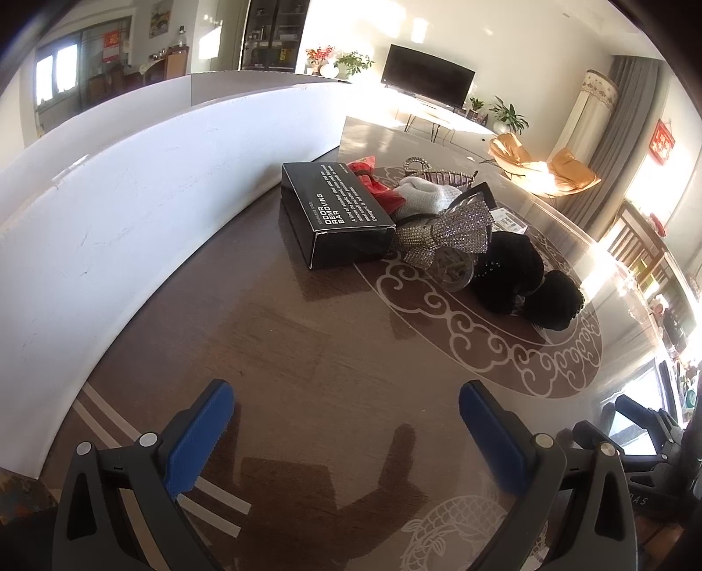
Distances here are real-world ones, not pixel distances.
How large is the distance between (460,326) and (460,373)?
0.037 metres

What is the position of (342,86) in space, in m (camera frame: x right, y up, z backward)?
(-0.002, 0.259, -0.244)

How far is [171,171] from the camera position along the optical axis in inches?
4.47

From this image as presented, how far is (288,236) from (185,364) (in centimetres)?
12.0

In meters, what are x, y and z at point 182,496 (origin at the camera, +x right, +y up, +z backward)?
(-0.073, -0.087, -0.083)

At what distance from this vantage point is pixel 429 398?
0.140 metres

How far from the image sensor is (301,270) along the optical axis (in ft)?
0.590

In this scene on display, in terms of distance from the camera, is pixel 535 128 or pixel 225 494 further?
pixel 535 128

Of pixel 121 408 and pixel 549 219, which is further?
pixel 549 219

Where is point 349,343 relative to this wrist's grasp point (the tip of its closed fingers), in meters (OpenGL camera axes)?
(0.004, 0.013, -0.022)

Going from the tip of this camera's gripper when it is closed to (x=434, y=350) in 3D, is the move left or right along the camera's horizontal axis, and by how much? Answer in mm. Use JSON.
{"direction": "right", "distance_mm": 57}

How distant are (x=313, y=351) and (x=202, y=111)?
0.152 m

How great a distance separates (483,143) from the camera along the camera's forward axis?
2.072m

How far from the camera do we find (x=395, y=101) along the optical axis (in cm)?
208.0

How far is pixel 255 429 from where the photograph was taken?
0.113 m

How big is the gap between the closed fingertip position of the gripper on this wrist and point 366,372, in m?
0.018

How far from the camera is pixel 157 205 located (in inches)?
4.57

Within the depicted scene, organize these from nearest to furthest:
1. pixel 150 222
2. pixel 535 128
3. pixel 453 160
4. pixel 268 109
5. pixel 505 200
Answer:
1. pixel 150 222
2. pixel 268 109
3. pixel 505 200
4. pixel 453 160
5. pixel 535 128

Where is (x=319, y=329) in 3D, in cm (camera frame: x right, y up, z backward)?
(-1.4, -1.4, -15.4)

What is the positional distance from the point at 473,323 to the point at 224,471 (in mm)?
182

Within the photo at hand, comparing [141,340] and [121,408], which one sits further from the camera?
[141,340]

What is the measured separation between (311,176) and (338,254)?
74 mm

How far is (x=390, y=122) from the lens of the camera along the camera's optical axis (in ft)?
7.389

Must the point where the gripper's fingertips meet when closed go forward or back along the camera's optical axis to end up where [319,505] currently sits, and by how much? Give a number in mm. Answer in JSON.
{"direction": "back", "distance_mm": 34}

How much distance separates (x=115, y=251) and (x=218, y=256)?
0.080 m

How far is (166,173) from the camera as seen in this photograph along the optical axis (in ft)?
0.362

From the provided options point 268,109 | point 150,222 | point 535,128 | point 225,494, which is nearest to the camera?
point 225,494
